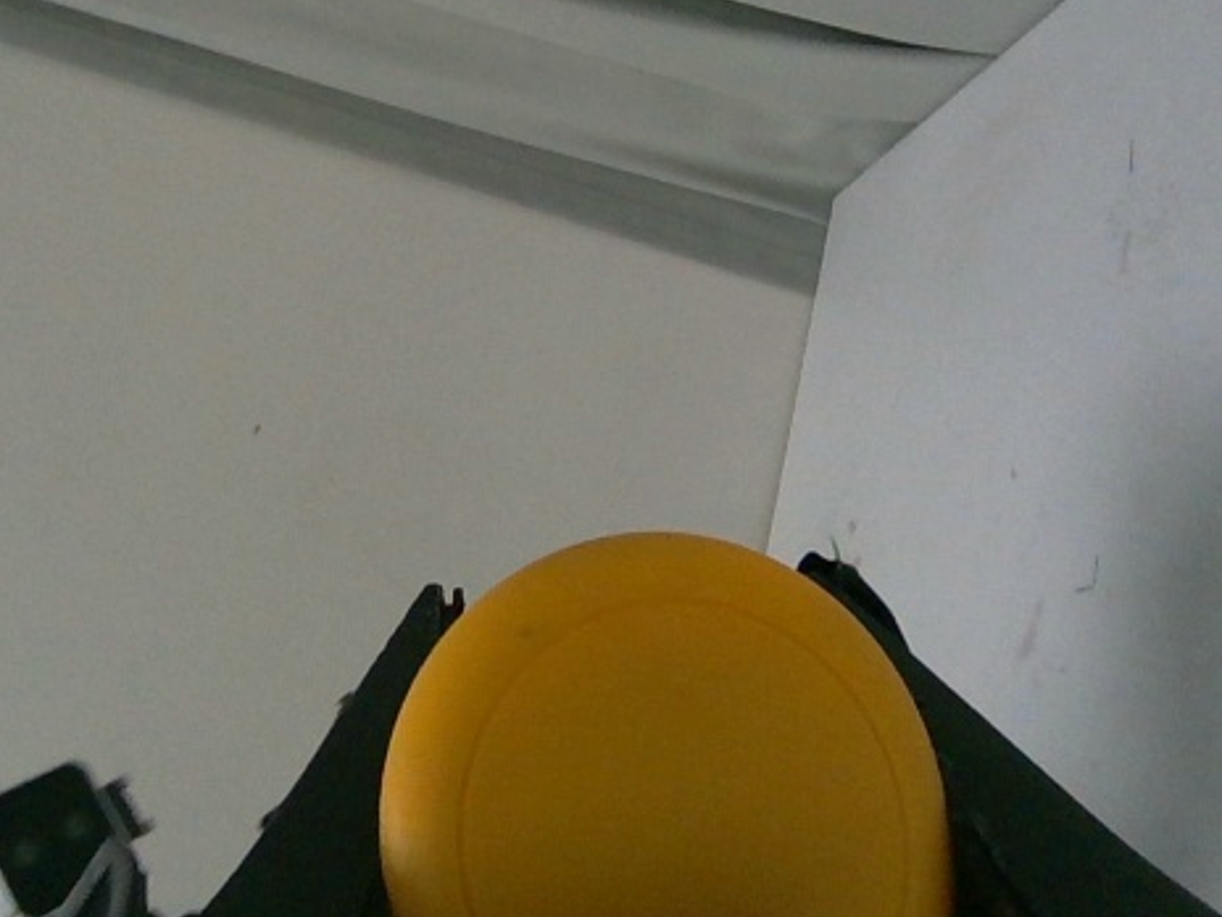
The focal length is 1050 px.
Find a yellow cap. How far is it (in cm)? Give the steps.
Location: (662, 773)
Edges: (388, 758), (933, 758)
Span in pixels = 933 - 388 = 545 px
Real span ≈ 3.6 cm
Distance = focal length × real span / span in pixels = 1050 × 3.6 / 545 = 6.9 cm
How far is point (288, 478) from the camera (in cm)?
79.4
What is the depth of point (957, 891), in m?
0.07
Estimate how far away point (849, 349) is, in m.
0.78
